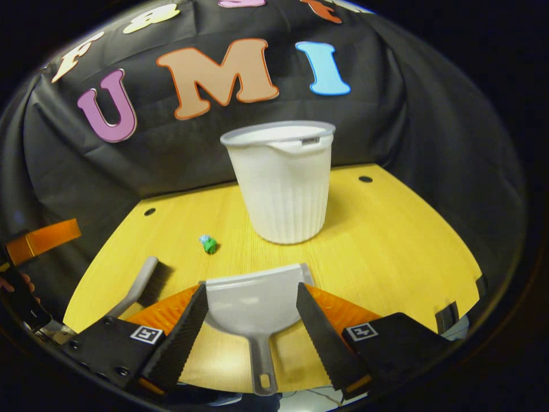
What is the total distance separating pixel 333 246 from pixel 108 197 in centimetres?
89.5

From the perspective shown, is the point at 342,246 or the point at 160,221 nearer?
the point at 342,246

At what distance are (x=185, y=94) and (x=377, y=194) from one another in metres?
0.72

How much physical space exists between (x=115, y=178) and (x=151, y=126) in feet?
1.07

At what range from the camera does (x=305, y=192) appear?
12.72 inches

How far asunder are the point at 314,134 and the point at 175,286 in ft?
1.39

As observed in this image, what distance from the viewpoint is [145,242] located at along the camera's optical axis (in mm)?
452

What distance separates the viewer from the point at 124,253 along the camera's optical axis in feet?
1.32

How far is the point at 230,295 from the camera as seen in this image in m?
0.29

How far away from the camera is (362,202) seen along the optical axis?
514 millimetres

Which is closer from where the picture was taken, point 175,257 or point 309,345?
point 309,345

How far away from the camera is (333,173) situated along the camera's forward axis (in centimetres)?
71.5

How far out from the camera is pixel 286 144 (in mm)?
247

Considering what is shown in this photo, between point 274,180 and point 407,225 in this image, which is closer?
point 274,180

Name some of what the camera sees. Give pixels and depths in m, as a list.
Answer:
- trash (209, 244): 0.399 m
- grey dustpan (253, 301): 0.282 m
- broom (143, 283): 0.263 m
- white ribbed garbage bin (285, 183): 0.304 m

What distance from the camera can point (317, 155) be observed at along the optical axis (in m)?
0.28

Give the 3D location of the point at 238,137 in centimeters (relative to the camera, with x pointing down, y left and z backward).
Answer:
(-18.2, 7.9, -39.6)

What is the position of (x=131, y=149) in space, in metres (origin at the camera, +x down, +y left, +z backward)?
(-0.253, 0.526, -0.500)
